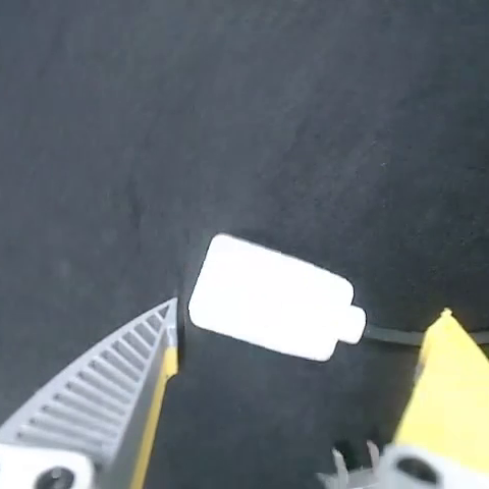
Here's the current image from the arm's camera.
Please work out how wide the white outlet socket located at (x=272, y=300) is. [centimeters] Approx. 3.4 cm
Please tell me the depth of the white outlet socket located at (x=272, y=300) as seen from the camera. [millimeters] Approx. 164 mm
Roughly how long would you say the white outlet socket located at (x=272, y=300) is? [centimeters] Approx. 6.1 cm
